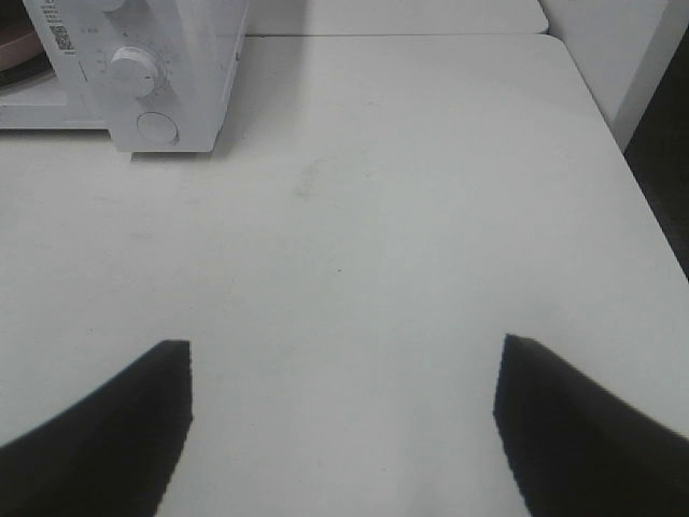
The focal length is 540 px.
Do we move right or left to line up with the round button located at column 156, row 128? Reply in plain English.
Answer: left
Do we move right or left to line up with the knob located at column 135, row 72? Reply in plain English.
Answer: left
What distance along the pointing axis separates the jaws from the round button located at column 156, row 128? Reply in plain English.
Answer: Around 39.9 centimeters to go.
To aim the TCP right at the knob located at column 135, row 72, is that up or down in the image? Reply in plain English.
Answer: I'd say up.
